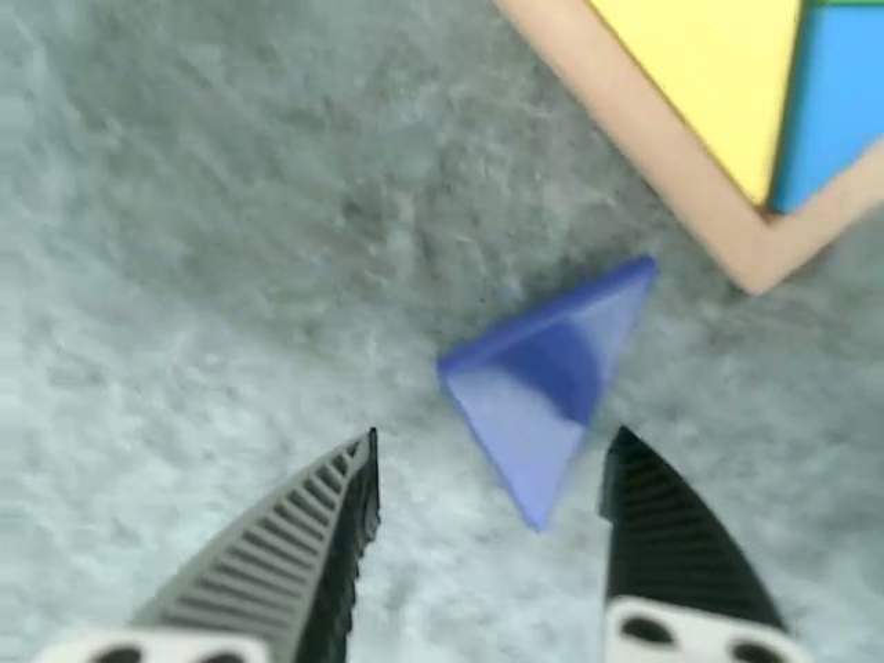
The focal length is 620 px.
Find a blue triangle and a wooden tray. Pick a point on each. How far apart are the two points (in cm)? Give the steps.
Blue triangle: at (546, 380), depth: about 13.2 cm
Wooden tray: at (649, 125), depth: about 11.6 cm
Offset in the image plane: about 5.1 cm
Depth offset = 13.2 - 11.6 = 1.6 cm
Total distance = sqrt(offset in the image plane^2 + depth offset^2) = sqrt(5.1^2 + 1.6^2) = 5.3 cm
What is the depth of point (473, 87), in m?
0.118
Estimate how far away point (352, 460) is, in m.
0.114
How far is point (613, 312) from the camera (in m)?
0.127
